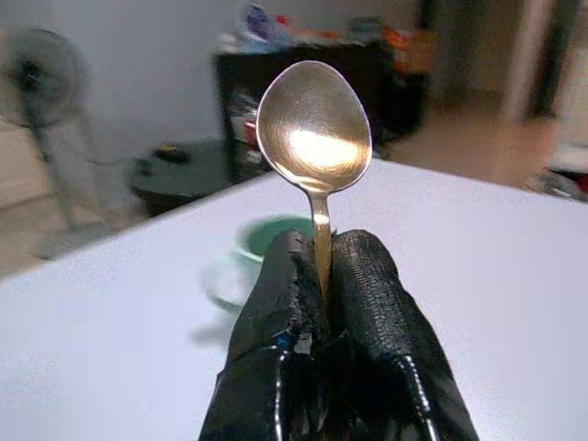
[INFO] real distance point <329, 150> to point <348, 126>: 1.2 centimeters
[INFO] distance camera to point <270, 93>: 12.7 centimeters
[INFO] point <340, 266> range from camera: 8.0 centimeters
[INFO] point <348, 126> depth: 12.8 centimeters
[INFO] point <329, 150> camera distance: 12.5 centimeters
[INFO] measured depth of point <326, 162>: 12.3 centimeters
